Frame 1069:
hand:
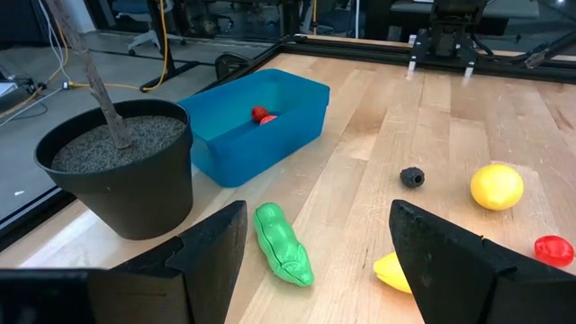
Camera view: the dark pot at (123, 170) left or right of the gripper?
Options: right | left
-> left
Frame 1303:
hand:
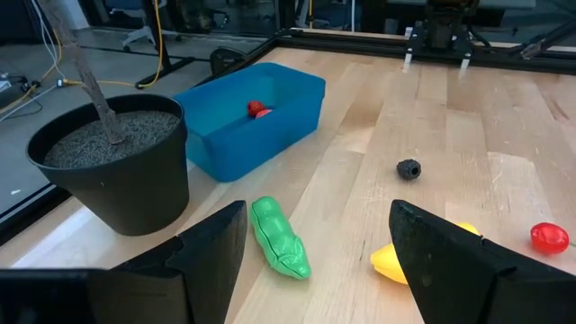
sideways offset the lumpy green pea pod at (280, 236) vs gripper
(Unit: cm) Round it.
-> 2 cm left
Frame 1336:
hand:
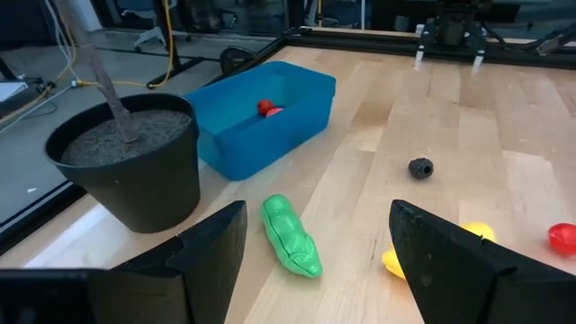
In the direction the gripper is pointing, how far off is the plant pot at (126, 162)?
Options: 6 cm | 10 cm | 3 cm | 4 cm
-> 10 cm
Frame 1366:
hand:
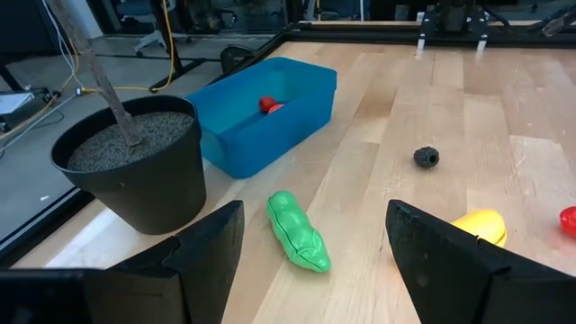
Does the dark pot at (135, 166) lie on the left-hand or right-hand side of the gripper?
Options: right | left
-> left
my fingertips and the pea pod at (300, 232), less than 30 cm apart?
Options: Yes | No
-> Yes
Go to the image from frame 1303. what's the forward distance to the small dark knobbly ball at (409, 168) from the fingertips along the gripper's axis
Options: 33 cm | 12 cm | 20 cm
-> 20 cm
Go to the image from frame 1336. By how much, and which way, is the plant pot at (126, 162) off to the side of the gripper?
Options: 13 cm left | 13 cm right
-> 13 cm left
